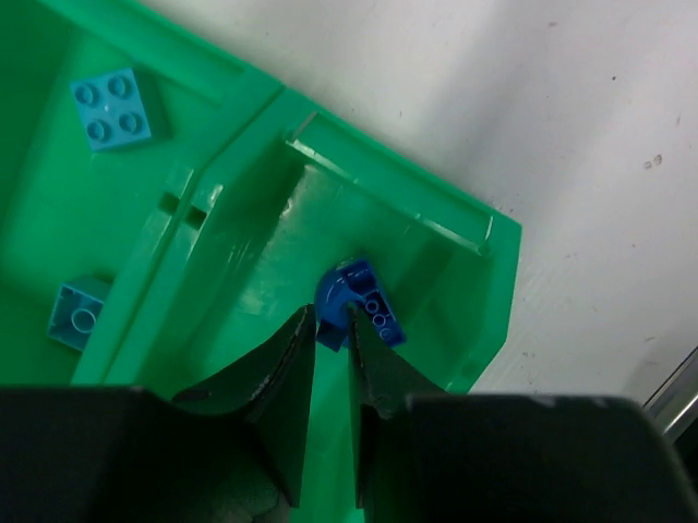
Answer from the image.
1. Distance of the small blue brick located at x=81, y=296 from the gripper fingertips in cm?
15 cm
